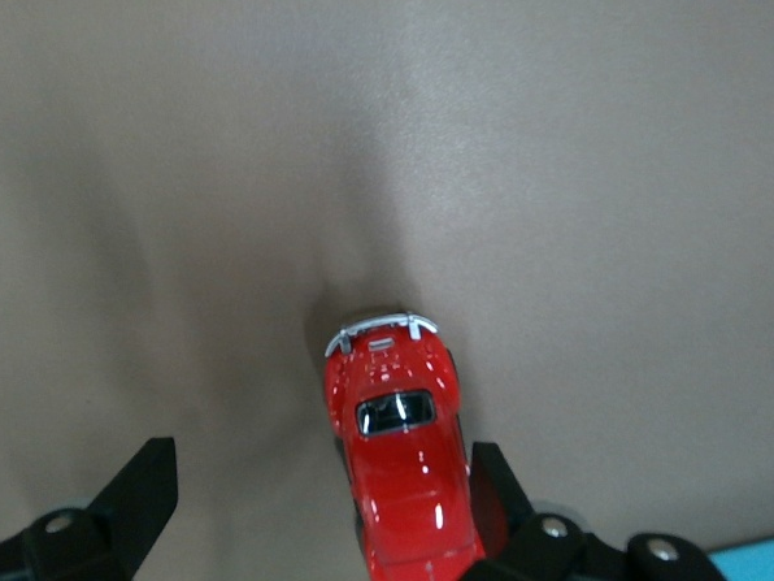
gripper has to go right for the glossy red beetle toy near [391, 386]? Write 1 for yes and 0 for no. 1
